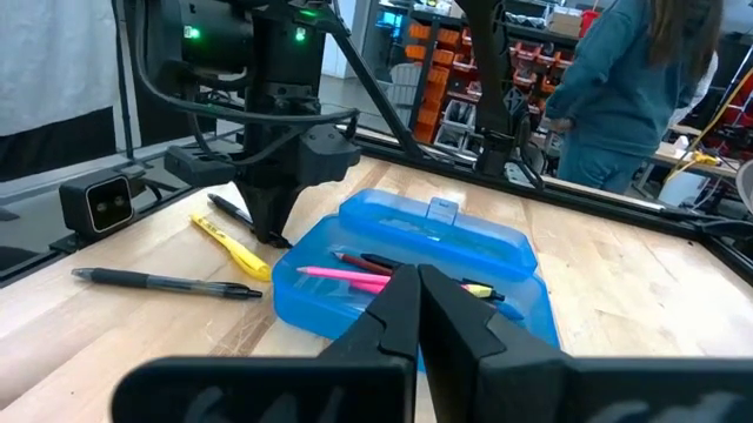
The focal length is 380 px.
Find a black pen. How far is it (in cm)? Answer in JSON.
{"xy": [108, 276], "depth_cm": 29.7}
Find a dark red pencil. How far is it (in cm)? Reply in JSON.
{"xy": [378, 269], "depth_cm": 37.2}
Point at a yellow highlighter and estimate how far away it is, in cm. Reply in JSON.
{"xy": [250, 262], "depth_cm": 34.5}
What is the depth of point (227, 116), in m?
0.287
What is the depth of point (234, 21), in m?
0.279
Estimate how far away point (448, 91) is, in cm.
245.4
